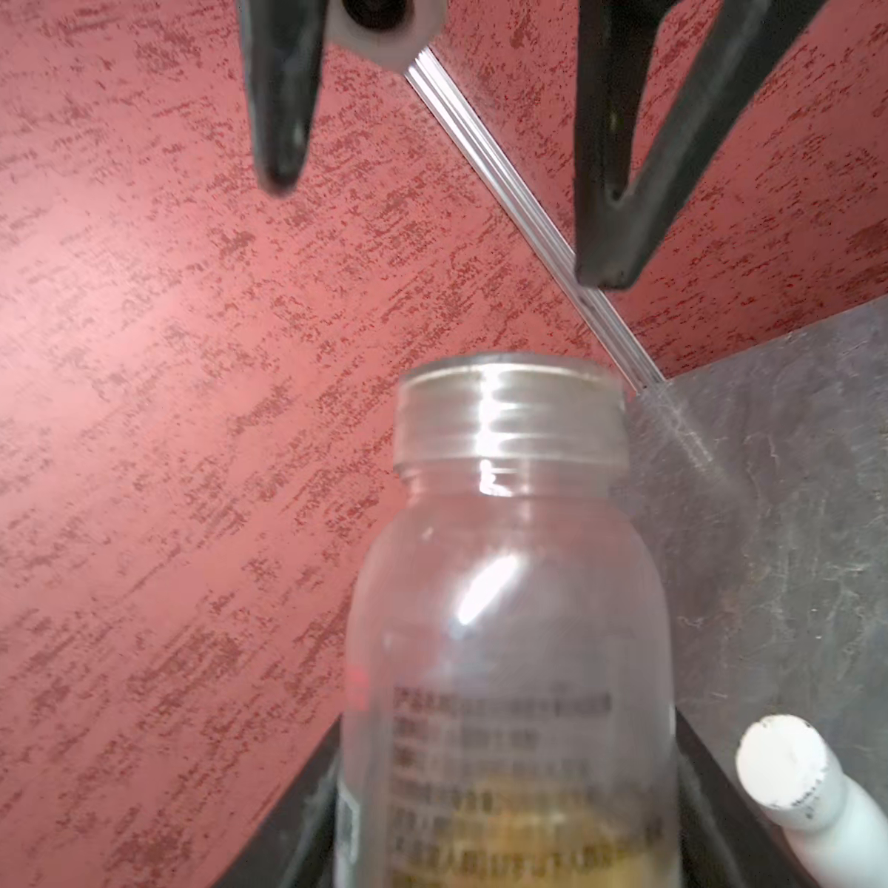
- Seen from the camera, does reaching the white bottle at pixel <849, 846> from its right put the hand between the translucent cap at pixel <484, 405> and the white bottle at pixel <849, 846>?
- no
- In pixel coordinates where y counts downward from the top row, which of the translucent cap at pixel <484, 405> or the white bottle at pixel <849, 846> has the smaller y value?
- the translucent cap
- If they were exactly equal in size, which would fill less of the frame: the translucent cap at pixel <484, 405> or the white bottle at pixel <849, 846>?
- the white bottle
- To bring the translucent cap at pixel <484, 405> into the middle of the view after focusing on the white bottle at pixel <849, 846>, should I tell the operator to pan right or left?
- left
